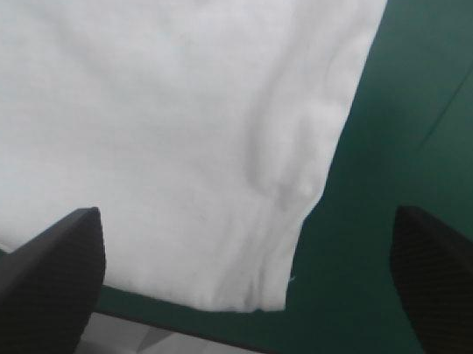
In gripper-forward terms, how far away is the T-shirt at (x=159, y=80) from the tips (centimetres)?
approx. 7.4 cm
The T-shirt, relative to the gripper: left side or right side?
left
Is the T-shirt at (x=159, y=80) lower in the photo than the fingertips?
no
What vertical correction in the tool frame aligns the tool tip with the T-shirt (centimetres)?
2.6 cm up
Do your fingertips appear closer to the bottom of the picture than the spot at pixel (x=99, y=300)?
no
